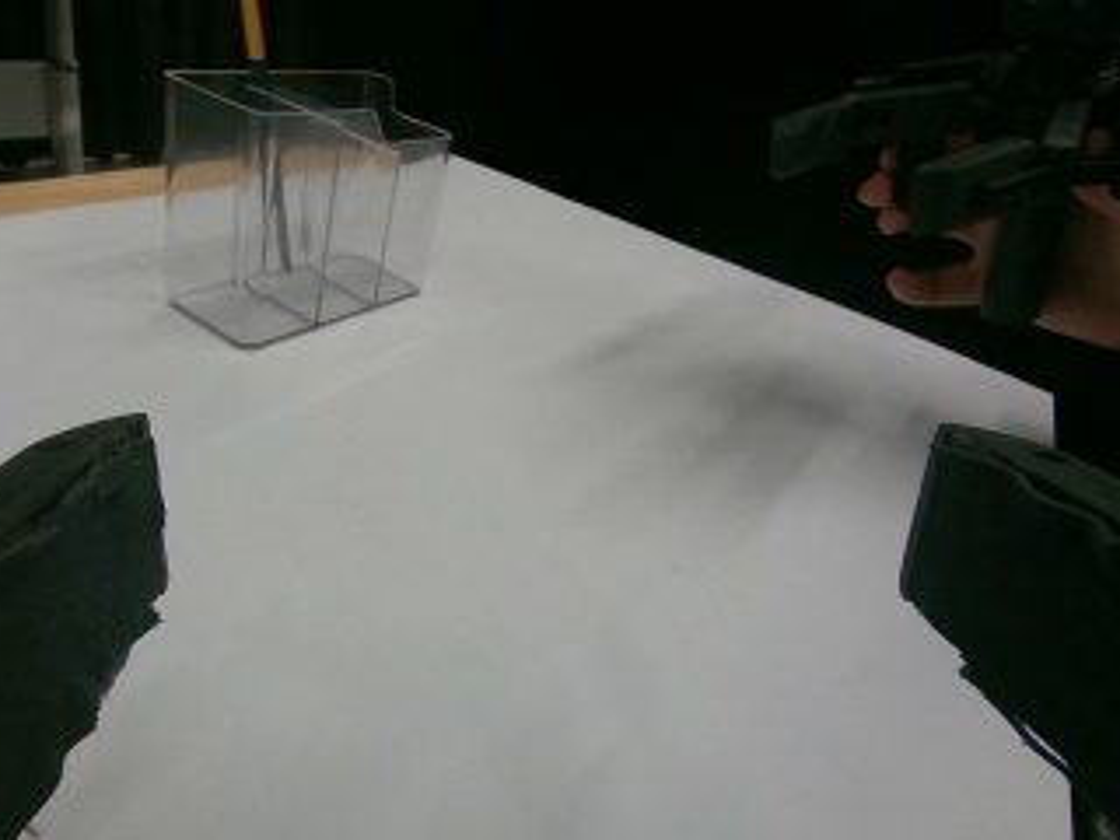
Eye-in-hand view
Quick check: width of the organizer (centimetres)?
13.0 centimetres.

